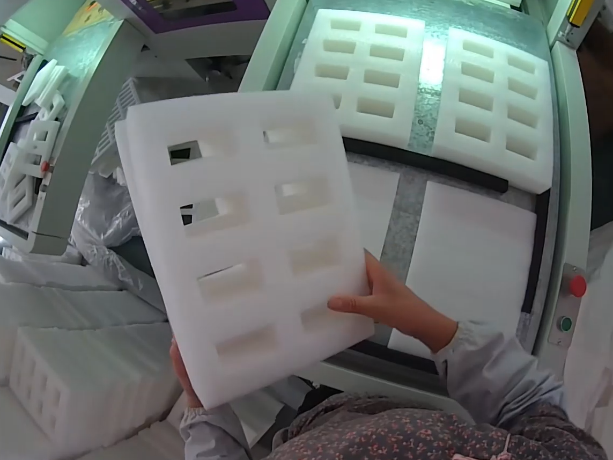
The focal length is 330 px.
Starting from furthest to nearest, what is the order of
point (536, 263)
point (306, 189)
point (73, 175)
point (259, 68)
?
1. point (73, 175)
2. point (259, 68)
3. point (536, 263)
4. point (306, 189)

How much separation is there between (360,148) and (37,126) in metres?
1.153

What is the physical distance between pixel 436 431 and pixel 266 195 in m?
0.271

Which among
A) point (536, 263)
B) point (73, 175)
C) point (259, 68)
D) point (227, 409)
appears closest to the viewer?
point (227, 409)

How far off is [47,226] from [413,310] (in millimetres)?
1100

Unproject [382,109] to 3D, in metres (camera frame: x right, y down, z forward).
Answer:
(0.140, -0.222, 0.568)

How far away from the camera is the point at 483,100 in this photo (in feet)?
1.722

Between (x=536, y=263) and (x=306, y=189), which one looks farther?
(x=536, y=263)

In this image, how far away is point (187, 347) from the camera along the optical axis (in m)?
0.303

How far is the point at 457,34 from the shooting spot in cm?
55.6

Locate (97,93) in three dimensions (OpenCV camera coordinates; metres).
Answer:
(-0.694, -0.495, 0.898)

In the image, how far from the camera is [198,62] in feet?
4.187

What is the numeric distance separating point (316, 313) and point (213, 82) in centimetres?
141.0

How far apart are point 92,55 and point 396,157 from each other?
1.187m

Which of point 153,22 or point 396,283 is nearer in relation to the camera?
point 396,283

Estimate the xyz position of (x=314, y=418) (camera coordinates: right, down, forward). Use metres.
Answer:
(0.015, 0.286, 0.448)

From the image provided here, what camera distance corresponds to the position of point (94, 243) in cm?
165.2

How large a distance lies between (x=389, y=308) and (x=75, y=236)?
2093 millimetres

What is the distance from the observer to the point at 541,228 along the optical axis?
0.514m

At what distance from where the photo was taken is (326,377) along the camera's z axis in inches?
20.31

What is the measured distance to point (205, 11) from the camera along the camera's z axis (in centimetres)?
87.8

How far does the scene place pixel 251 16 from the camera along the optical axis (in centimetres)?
86.6
